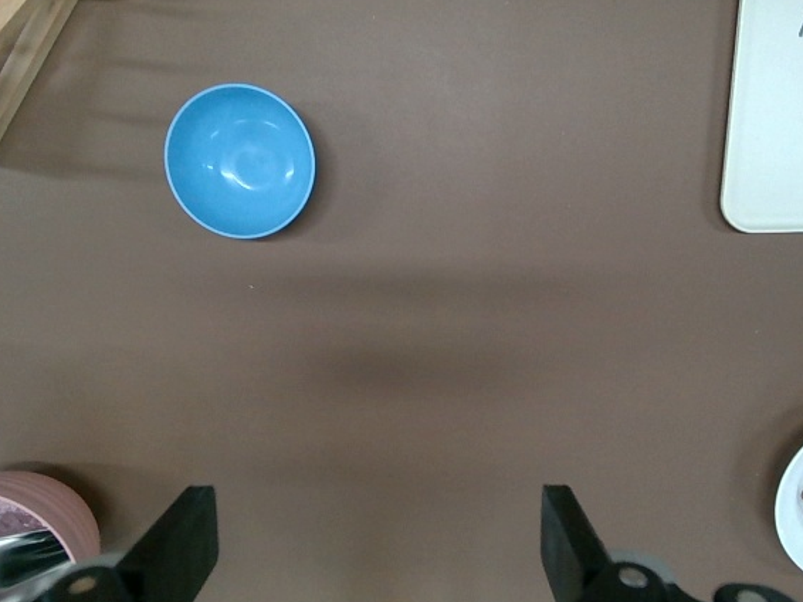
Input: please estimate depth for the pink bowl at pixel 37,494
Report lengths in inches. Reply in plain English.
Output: From where the picture was taken, the pink bowl at pixel 37,494 is about 21.9 inches away.
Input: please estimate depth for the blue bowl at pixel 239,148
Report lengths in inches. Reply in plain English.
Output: From where the picture was taken, the blue bowl at pixel 239,148 is about 20.7 inches away.
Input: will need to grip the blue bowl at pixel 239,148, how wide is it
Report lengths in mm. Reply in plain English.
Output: The blue bowl at pixel 239,148 is roughly 133 millimeters across.
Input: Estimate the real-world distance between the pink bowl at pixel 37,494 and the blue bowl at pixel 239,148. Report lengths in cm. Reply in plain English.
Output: From the pink bowl at pixel 37,494 to the blue bowl at pixel 239,148 it is 40.8 centimeters.
